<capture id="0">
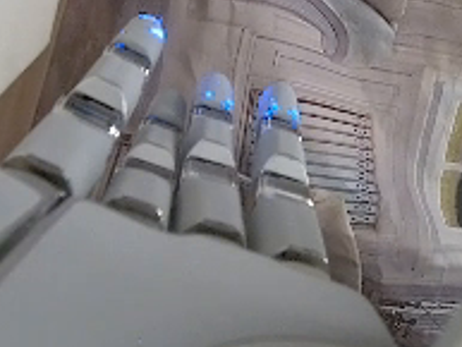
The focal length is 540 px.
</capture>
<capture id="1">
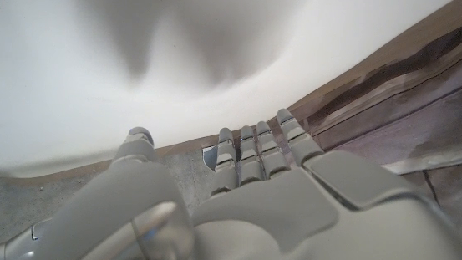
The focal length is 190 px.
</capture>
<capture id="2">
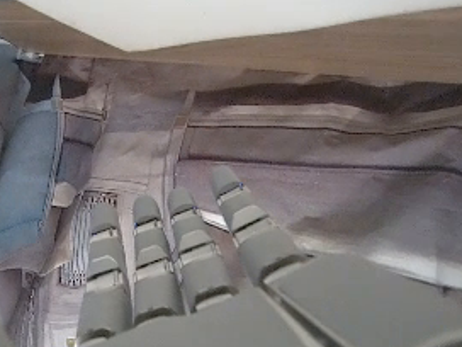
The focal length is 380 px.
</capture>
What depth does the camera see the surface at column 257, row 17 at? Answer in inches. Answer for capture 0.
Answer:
22.9 inches
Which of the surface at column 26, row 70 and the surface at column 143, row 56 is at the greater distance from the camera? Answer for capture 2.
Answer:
The surface at column 26, row 70
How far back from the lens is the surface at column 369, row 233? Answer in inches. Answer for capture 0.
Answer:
25.5 inches
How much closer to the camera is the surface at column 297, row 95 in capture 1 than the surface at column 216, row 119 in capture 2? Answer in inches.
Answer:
8.1 inches
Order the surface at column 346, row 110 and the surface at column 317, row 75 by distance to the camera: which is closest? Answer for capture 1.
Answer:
The surface at column 317, row 75
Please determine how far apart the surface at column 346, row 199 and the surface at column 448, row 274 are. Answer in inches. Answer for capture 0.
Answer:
6.8 inches
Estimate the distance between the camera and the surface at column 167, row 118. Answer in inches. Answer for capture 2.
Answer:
25.4 inches
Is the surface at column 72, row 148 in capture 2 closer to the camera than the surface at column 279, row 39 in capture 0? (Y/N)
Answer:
N
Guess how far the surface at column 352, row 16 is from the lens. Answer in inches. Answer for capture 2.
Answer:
15.1 inches
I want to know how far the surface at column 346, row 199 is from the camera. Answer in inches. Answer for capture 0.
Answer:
24.9 inches
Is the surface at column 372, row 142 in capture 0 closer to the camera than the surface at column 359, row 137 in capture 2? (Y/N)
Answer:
N
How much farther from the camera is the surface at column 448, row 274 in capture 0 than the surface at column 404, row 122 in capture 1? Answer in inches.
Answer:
11.7 inches
